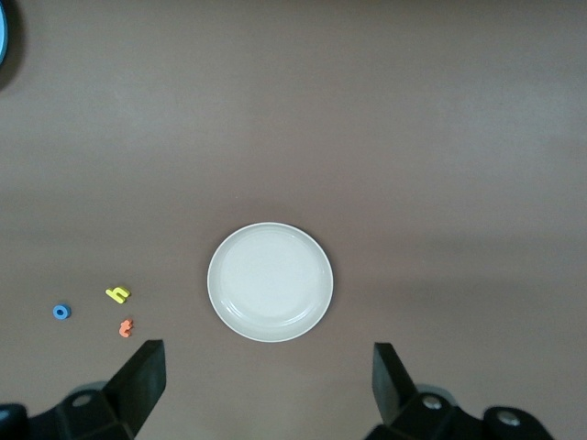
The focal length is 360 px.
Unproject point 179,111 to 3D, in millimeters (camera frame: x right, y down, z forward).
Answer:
(-179, -169, 543)

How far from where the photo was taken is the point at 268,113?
54.0cm

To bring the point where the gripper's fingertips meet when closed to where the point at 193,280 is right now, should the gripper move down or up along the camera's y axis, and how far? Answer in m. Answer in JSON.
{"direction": "down", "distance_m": 0.038}

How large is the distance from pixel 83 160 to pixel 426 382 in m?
0.676

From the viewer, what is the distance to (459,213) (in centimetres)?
55.8

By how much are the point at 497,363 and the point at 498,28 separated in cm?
53.2

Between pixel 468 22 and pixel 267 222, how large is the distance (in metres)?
0.419

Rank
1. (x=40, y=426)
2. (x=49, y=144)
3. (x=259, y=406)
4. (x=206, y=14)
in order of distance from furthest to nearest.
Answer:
(x=259, y=406)
(x=49, y=144)
(x=206, y=14)
(x=40, y=426)

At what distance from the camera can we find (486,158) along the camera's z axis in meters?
0.543

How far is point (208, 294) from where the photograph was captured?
0.568m

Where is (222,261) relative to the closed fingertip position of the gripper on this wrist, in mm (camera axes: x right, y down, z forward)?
(-107, 5, 407)

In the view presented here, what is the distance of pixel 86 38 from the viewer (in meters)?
0.528

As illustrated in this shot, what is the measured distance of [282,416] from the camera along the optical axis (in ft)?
2.060

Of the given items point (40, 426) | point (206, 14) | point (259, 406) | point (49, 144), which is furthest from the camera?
point (259, 406)

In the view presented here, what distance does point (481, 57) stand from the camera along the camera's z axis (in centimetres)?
51.8

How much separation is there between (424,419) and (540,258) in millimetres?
591

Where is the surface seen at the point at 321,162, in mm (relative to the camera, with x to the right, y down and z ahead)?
(40, -91, 550)

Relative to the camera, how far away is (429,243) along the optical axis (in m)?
0.567

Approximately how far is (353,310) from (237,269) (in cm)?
20.4

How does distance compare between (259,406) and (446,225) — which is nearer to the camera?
(446,225)

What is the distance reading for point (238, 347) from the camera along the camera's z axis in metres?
0.608

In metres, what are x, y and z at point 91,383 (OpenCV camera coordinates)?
(-0.365, 0.290, 0.627)

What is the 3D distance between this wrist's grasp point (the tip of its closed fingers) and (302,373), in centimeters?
49.3

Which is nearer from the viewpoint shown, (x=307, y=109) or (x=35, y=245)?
(x=307, y=109)

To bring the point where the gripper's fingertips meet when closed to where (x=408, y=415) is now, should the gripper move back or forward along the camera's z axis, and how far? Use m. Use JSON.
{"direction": "back", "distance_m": 0.064}

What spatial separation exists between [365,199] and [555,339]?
0.401m
